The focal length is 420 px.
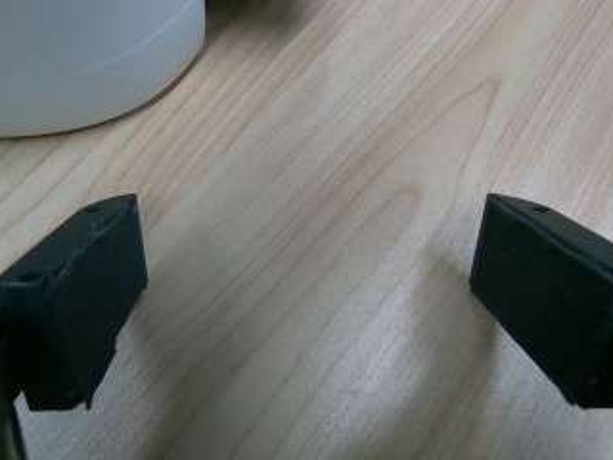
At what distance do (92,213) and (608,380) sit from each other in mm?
95

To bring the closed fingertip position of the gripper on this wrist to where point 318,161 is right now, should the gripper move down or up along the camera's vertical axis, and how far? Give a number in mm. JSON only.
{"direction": "up", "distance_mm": 21}

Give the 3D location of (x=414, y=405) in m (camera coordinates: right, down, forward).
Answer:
(0.024, 0.039, 0.093)

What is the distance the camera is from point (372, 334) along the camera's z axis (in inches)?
3.88

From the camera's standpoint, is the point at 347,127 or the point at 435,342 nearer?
the point at 435,342

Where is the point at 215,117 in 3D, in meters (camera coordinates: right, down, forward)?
(-0.027, -0.033, 0.121)

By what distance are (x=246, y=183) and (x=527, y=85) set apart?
94mm

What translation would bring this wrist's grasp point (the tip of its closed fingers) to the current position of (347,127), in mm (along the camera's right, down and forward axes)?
(9, -32, 11)

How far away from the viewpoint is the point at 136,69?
0.105 meters

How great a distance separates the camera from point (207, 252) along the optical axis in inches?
4.10

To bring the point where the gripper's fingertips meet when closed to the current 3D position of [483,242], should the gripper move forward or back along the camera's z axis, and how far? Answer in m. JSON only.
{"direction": "back", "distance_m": 0.020}

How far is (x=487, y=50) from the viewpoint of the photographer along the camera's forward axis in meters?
0.139

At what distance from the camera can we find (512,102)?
0.428ft

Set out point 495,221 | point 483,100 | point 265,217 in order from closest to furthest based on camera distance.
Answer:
point 495,221
point 265,217
point 483,100

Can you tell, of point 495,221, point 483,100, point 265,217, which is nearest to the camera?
point 495,221

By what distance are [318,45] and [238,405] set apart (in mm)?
110

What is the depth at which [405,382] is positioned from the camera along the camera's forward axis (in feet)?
0.310

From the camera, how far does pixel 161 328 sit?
0.314ft

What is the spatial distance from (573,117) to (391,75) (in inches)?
2.18

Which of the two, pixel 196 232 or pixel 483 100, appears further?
pixel 483 100

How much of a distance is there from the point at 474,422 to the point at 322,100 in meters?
0.093

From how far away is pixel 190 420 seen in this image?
8.8 cm

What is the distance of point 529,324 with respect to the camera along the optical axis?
3.21 inches

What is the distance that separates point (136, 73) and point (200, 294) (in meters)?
0.060

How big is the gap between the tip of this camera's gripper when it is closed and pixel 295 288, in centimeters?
1.7

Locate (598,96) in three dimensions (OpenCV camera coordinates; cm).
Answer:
(9.0, -4.1, 13.3)
